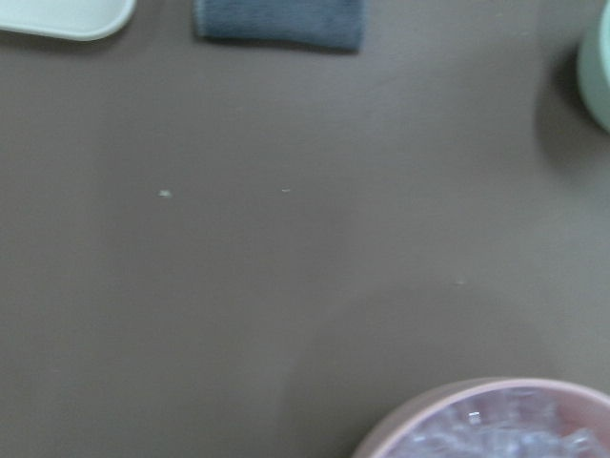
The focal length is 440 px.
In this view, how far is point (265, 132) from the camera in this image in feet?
1.03

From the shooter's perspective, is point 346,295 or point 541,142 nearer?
point 346,295

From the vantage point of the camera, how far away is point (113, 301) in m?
0.30

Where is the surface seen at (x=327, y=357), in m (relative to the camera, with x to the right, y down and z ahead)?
(0.015, 0.089, 0.303)

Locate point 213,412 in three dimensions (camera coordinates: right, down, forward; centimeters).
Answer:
(-6.2, 12.3, 29.4)

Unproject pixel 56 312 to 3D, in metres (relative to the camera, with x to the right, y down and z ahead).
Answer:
(-0.166, 0.056, 0.293)

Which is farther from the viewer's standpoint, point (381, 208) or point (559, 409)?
point (381, 208)

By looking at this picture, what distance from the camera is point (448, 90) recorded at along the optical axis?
329mm

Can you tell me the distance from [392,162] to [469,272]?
9.7cm

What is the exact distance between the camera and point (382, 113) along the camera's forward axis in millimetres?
324

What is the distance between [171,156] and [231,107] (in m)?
0.06

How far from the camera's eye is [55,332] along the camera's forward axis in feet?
0.96

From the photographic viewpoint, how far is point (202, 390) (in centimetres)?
29.5

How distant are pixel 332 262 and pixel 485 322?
0.386ft

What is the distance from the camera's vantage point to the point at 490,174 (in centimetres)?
32.5

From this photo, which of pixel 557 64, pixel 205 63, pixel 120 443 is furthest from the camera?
pixel 557 64

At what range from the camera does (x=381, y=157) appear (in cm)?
32.0

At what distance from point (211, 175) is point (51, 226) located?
112 millimetres

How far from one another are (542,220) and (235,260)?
0.23 m

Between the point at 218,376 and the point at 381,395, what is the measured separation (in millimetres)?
112

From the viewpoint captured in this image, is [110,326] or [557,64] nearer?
[110,326]

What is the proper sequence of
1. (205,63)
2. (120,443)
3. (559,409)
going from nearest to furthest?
(559,409), (120,443), (205,63)

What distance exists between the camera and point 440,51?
1.088ft
